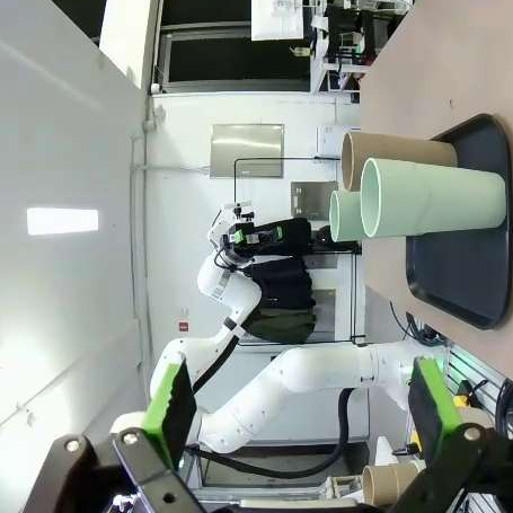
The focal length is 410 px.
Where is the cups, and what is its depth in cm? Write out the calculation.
Location: (435, 203)
Endpoints: (431, 165), (434, 232)
Span in the image = sqrt((434 - 431)^2 + (232 - 165)^2) = 67 px
Physical span ≈ 7.2 cm
Distance from the camera = focal length * physical span / span in the image = 410 * 7.2 / 67 = 44.1 cm
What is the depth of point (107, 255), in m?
3.583
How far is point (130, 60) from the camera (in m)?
3.844
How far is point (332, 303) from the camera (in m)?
4.211
